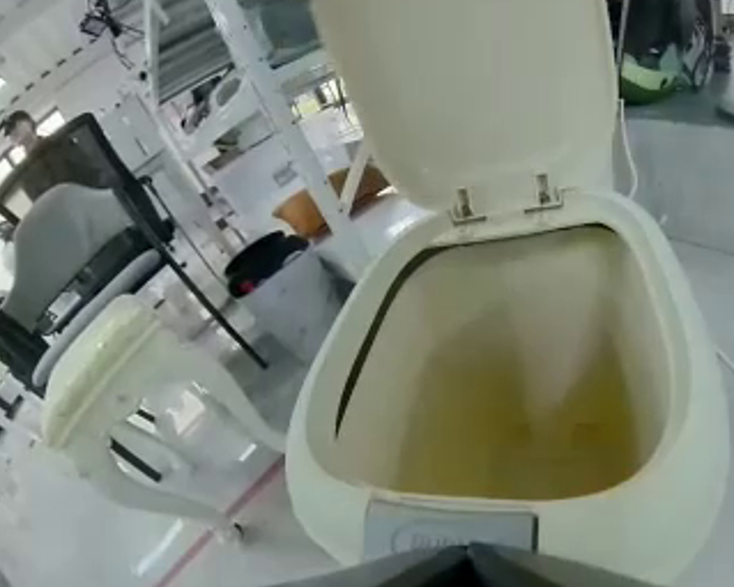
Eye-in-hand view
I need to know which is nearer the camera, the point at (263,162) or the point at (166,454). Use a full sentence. Checking the point at (263,162) against the point at (166,454), the one with less depth is the point at (166,454).
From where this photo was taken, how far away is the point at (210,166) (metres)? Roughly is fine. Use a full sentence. The camera is separated from the point at (210,166) by 1.68 metres.
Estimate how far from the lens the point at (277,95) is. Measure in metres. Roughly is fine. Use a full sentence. The distance between the camera and the point at (277,95) comes out to 0.56 metres.
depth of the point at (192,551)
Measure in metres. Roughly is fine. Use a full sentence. The z-distance from the camera to the point at (192,551) is 0.63 metres.
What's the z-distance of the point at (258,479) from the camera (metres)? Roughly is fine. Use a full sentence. The distance between the lens and the point at (258,479) is 0.68 metres.
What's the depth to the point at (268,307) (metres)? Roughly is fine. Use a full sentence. The point at (268,307) sits 0.76 metres from the camera.
